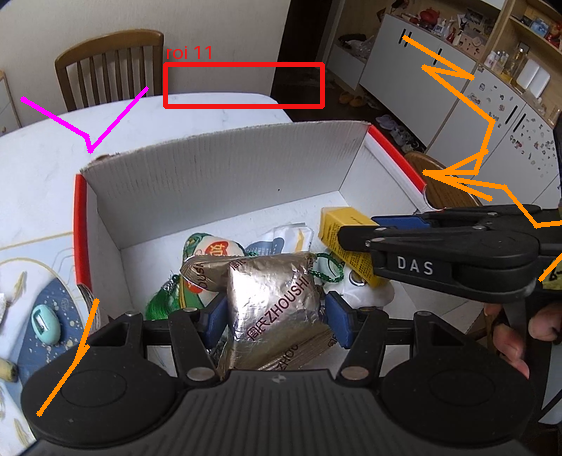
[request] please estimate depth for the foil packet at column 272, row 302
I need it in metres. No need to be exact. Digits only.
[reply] 0.13
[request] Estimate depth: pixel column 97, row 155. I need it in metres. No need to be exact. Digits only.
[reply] 0.30
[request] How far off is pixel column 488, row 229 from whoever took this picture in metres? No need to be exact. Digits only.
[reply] 0.11
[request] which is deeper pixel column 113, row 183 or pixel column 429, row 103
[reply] pixel column 429, row 103
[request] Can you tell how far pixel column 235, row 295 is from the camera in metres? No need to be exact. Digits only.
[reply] 0.13
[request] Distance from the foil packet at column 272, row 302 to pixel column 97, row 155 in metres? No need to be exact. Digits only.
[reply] 0.34
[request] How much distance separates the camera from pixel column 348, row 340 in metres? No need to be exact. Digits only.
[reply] 0.10
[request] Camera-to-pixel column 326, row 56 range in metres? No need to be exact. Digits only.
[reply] 2.40
